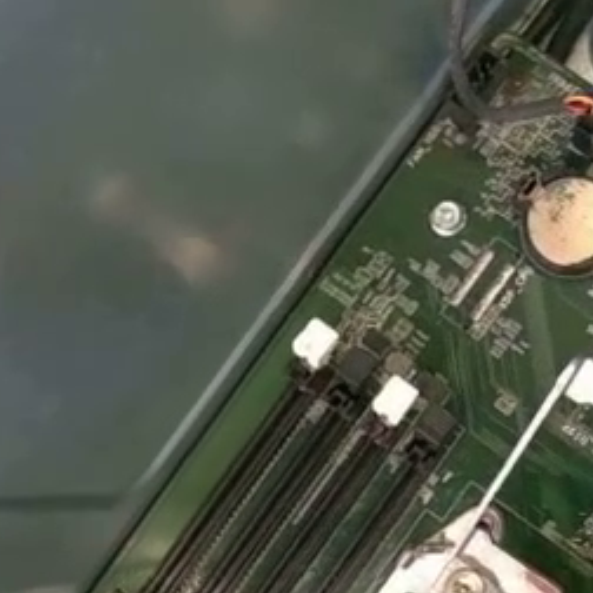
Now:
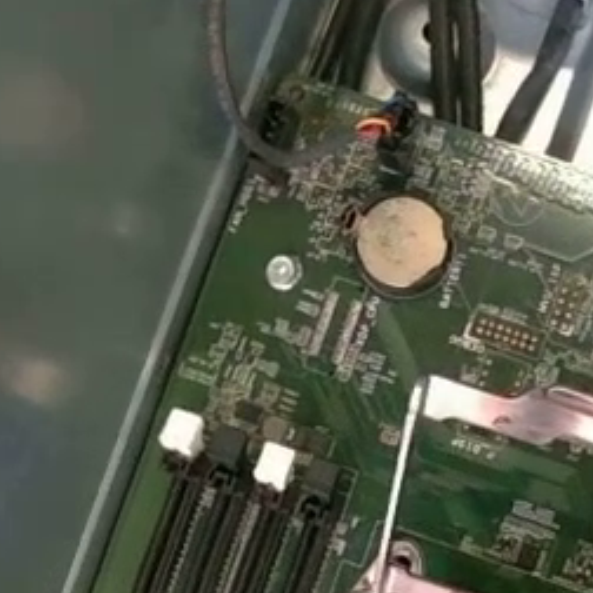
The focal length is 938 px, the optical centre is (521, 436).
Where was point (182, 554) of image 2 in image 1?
[274, 459]
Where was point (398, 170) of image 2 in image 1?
[585, 153]
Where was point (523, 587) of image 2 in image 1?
[590, 585]
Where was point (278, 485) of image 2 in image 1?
[392, 420]
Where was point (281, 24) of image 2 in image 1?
out of view
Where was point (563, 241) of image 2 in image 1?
out of view
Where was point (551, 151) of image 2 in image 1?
out of view
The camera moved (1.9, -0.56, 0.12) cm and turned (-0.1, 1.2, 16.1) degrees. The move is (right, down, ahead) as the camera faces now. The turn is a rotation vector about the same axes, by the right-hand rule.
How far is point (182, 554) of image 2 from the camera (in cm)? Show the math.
Same point in image 1: (274, 459)
Lens distortion: small
Corrected for the turn = (274, 459) rotated by (0.1, -1.2, -16.1) degrees = (269, 528)
Parallax in x = 269 - 182 = 87 px
Pixels from centre = 269 - 521 = -252 px
Depth = (focal length * move right - pixels from centre * move ahead) / parallax = (938 * 1.9 - (-252) * 0.12) / 87 = (1782.2 - (-30.24)) / 87 = 1812.44 / 87 = 20.8 cm
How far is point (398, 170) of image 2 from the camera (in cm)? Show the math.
Same point in image 1: (585, 153)
Lens distortion: small
Corrected for the turn = (585, 153) rotated by (0.1, -1.2, -16.1) degrees = (484, 147)
Parallax in x = 484 - 398 = 86 px
Pixels from centre = 484 - 521 = -37 px
Depth = (focal length * move right - pixels from centre * move ahead) / parallax = (938 * 1.9 - (-37) * 0.12) / 86 = (1782.2 - (-4.44)) / 86 = 1786.64 / 86 = 20.8 cm
